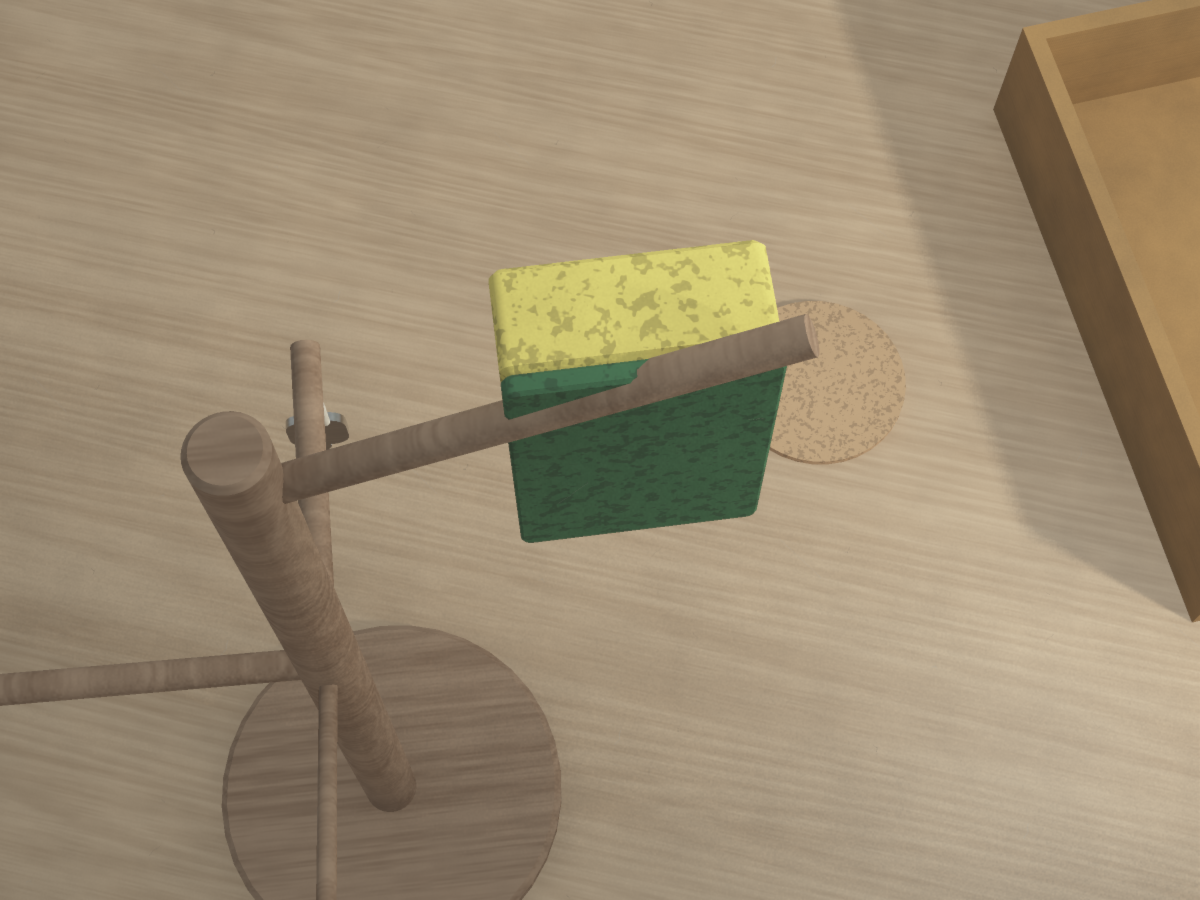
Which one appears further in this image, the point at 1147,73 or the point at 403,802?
the point at 1147,73

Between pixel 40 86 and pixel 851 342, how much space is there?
1.518ft

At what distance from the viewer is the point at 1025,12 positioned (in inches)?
40.15

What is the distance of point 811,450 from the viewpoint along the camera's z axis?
0.915 metres

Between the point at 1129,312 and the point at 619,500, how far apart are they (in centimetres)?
43.7

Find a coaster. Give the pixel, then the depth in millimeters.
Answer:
[838,388], 928 millimeters

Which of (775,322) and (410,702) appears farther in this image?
(410,702)

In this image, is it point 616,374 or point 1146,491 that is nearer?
point 616,374

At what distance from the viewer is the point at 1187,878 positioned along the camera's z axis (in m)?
0.839

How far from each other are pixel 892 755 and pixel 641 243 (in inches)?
11.68

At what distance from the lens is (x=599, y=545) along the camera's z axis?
89.9 centimetres

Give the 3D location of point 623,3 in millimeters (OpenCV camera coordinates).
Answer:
(13, -250, 1022)

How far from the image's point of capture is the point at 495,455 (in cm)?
91.8

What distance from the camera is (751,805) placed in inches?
33.50

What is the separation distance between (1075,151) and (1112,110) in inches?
4.33

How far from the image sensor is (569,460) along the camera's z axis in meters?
0.490

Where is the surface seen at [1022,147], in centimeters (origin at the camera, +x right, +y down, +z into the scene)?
(22.3, -16.0, 96.5)

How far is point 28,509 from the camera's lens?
906 mm
